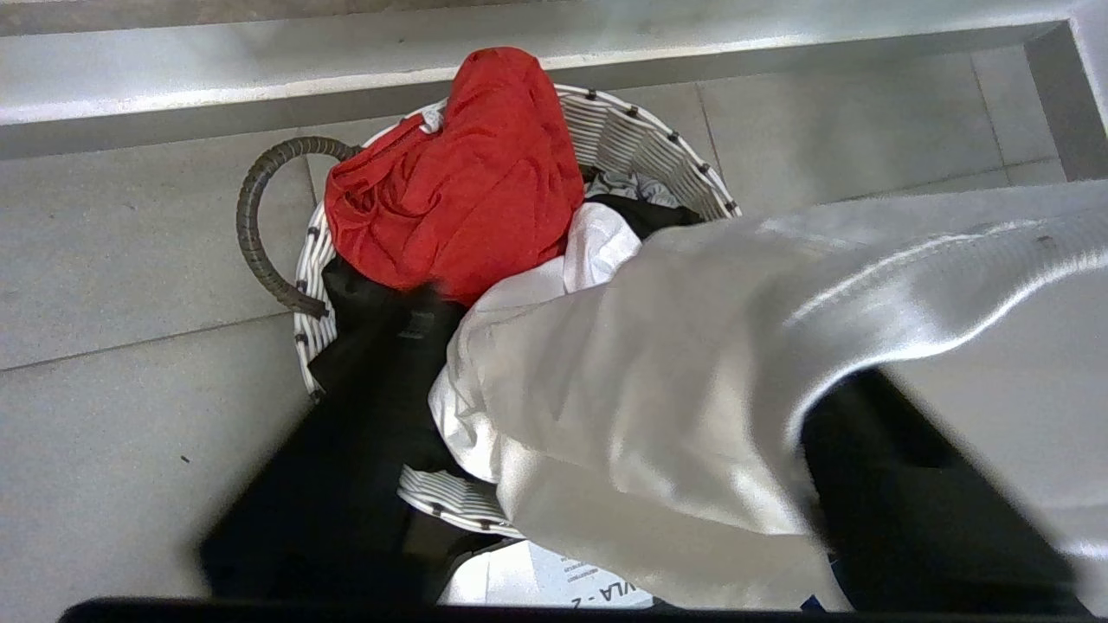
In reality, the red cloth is 7.5 in wide.
